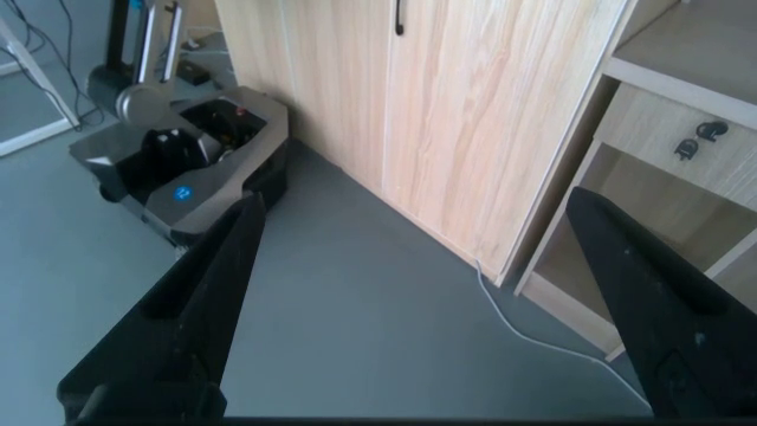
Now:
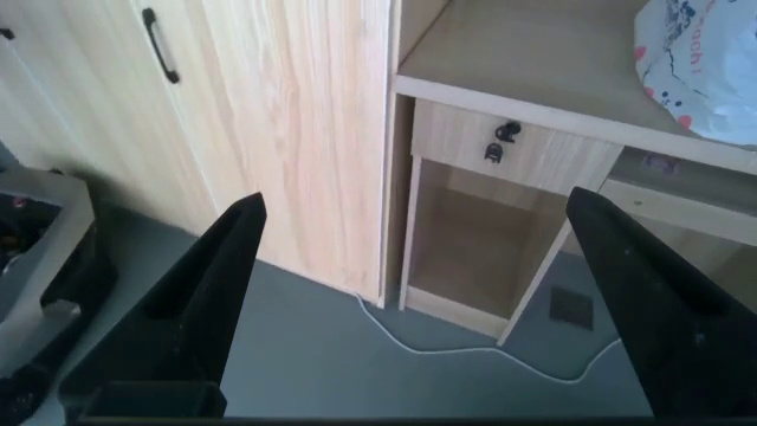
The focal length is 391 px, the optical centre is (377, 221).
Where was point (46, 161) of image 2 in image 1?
[261, 87]
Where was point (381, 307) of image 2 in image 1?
[497, 285]
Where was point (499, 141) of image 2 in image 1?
[698, 138]
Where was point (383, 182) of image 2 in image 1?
[554, 159]
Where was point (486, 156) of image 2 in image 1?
[676, 151]
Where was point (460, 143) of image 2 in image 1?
[651, 134]
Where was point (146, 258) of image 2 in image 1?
[307, 183]
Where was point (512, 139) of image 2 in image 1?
[714, 138]
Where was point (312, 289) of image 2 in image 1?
[438, 250]
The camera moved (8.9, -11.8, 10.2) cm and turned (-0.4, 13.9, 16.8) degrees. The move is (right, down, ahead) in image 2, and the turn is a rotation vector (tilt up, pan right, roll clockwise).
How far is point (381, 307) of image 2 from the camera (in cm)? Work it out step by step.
Same point in image 1: (497, 285)
Lens distortion: small
Corrected for the turn = (497, 285) rotated by (0.4, -13.9, -16.8) degrees = (412, 257)
Disparity in y = 257 - 307 = -50 px
Pixels from centre = 257 - 221 = 36 px
Depth = (focal length * move down - pixels from centre * move ahead) / disparity = (391 * (-11.8) - 36 * 10.2) / (-50) = (-4613.8 - 367.2) / (-50) = -4981 / (-50) = 99.6 cm
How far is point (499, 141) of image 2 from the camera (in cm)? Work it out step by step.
Same point in image 1: (698, 138)
Lens distortion: small
Corrected for the turn = (698, 138) rotated by (0.4, -13.9, -16.8) degrees = (534, 82)
Disparity in y = 82 - 141 = -59 px
Pixels from centre = 82 - 221 = -139 px
Depth = (focal length * move down - pixels from centre * move ahead) / disparity = (391 * (-11.8) - (-139) * 10.2) / (-59) = (-4613.8 - (-1417.8)) / (-59) = -3196 / (-59) = 54.2 cm
